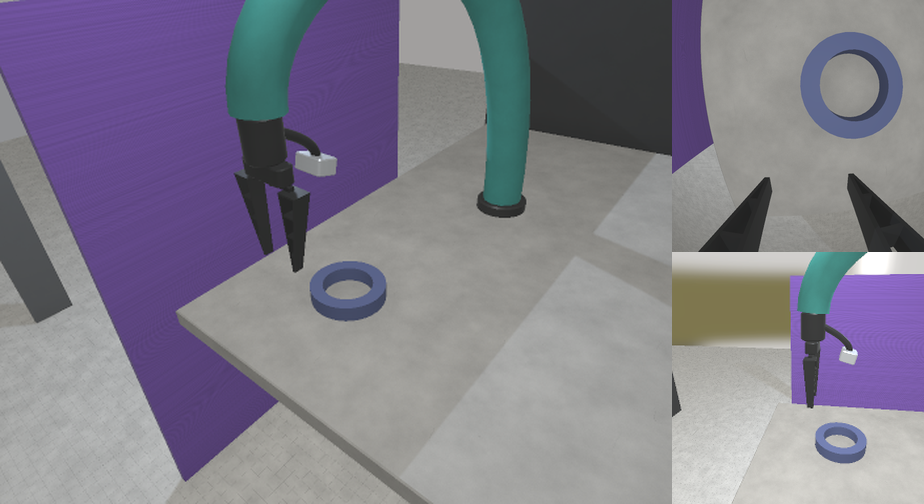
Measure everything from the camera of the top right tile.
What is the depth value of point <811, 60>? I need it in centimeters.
~15.2 centimeters

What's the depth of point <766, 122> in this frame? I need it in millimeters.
~194 millimeters

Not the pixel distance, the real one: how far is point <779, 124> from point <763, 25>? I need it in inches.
~4.8 inches

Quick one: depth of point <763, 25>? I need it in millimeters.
~166 millimeters

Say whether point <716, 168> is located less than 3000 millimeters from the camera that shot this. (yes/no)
Yes

